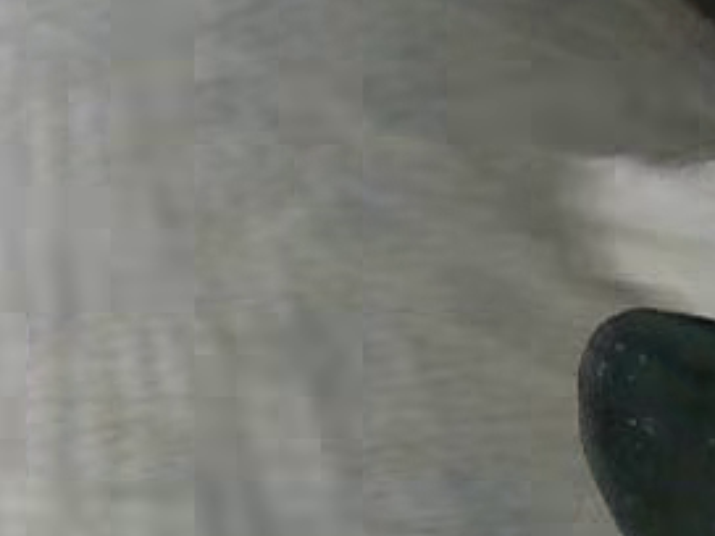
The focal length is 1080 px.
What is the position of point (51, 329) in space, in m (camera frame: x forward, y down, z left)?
(0.606, 0.036, 0.180)

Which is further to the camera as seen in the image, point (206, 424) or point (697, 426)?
point (206, 424)

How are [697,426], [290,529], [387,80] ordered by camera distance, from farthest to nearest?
[387,80] → [290,529] → [697,426]

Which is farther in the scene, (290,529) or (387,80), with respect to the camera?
(387,80)

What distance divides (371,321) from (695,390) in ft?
1.939

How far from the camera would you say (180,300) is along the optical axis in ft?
2.140

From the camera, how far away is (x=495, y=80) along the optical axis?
977mm

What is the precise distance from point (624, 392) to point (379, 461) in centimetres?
49.8

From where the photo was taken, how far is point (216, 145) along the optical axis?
0.795m

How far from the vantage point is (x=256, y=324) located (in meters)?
0.652

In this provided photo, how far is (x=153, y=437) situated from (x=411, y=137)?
15.43 inches

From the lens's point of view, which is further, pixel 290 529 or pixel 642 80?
pixel 642 80

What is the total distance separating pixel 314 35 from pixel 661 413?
90.2 centimetres

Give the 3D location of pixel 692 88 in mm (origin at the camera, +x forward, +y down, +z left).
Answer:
(1053, -169, -308)

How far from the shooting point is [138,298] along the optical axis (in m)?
0.645

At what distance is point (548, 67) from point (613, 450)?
3.114 ft

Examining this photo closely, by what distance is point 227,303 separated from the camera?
66.1cm

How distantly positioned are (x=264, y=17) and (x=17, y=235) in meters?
0.397

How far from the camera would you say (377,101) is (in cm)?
90.1

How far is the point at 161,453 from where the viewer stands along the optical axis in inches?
21.93

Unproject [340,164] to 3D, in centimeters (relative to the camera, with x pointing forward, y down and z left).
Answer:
(81.5, -7.9, 1.5)

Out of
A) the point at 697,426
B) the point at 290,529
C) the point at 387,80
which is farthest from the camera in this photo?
the point at 387,80

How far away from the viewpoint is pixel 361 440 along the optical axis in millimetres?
600
